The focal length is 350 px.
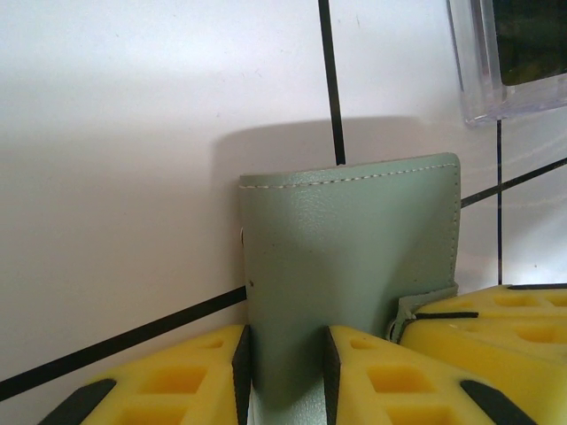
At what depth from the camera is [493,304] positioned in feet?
0.32

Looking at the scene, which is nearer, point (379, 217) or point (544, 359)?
point (544, 359)

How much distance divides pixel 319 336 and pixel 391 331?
0.083ft

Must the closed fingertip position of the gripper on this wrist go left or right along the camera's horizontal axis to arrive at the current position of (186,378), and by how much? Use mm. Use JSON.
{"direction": "left", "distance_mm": 21}

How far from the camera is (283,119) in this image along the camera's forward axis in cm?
9.6

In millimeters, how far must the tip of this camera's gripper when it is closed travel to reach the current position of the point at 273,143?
54

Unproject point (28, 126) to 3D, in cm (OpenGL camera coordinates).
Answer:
(-4.8, 1.7, -6.6)

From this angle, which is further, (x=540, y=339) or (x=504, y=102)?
(x=504, y=102)

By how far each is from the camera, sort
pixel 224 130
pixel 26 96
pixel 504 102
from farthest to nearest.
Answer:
1. pixel 504 102
2. pixel 224 130
3. pixel 26 96

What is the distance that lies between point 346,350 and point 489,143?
13.0cm

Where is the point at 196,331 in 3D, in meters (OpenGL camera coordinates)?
(-0.022, -0.030, -0.089)

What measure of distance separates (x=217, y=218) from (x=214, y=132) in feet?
0.07

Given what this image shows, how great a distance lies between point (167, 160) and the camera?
80 millimetres

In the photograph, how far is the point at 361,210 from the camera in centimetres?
9.0

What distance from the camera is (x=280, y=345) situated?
0.09 m

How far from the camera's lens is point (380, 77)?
0.12 metres

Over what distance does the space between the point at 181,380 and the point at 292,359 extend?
1.14 inches

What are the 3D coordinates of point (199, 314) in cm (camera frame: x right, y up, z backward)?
(-2.1, -2.6, -8.9)

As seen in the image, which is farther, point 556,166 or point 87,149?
point 556,166

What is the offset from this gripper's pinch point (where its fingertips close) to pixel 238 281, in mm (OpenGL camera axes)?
(-13, 16, -1)

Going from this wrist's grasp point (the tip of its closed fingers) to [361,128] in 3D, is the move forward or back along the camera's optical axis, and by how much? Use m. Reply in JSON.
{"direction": "forward", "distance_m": 0.019}

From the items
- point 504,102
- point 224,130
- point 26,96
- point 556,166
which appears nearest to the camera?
point 26,96

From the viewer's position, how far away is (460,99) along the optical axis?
5.55 inches

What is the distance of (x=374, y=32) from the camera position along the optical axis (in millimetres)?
111

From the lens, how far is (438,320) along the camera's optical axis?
9.3 cm

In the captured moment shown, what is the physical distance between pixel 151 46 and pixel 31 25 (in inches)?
0.84
